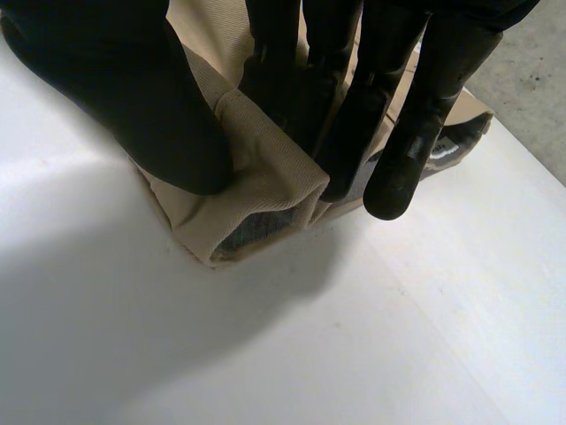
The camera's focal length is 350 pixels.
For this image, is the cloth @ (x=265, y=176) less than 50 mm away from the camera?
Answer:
No
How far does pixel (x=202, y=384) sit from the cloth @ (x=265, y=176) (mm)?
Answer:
64
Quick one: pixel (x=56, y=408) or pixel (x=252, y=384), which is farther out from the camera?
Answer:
pixel (x=252, y=384)
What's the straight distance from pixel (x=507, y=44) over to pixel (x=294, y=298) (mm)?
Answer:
633
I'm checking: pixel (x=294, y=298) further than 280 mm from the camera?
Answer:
No
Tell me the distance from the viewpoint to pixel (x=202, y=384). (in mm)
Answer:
103
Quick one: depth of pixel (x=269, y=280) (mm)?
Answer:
137
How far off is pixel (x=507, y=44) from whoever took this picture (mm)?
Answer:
559
